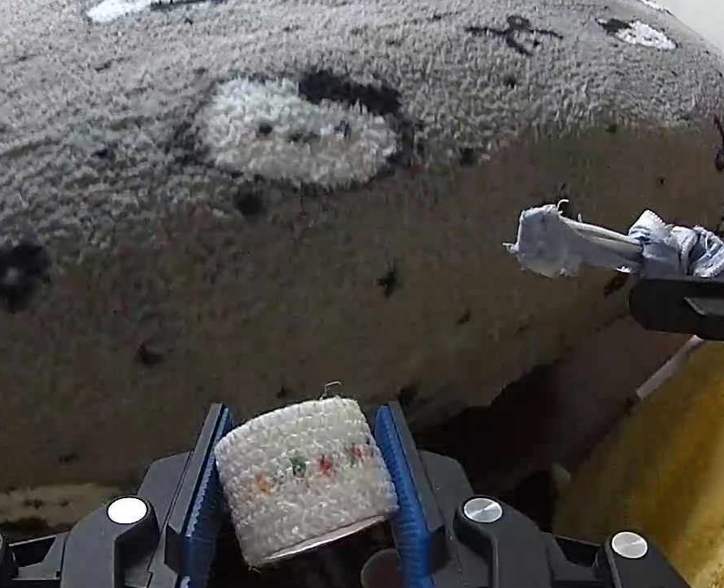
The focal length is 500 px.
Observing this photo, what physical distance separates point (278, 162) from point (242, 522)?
0.140m

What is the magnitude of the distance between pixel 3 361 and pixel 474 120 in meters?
0.226

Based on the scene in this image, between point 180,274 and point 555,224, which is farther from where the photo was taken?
point 180,274

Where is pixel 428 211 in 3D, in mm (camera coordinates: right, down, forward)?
(28, -35, 207)

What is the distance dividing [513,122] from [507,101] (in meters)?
0.015

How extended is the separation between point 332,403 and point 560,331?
0.880 ft

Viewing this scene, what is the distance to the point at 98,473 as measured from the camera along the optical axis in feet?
0.616

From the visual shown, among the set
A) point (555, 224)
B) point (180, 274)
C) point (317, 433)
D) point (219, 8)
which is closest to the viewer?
point (317, 433)

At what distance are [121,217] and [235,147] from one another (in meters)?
0.053

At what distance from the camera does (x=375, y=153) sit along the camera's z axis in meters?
0.200

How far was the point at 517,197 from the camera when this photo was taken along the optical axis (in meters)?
0.228

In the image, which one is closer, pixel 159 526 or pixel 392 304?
pixel 159 526

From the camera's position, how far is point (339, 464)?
91 millimetres

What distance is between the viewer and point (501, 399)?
0.695 meters

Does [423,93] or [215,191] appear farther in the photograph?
[423,93]

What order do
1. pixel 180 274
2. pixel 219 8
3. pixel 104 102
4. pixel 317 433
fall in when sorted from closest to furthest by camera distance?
pixel 317 433 < pixel 180 274 < pixel 104 102 < pixel 219 8

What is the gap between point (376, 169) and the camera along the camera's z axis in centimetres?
19.8

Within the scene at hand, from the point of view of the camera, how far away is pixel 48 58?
215mm

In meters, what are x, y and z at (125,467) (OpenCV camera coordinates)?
(-0.104, 0.078, 0.194)

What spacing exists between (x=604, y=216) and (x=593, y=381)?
1.839 ft

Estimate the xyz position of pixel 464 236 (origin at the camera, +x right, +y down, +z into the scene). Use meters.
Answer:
(0.046, -0.025, 0.218)

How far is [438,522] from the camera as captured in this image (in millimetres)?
77

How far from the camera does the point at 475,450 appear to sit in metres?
0.642
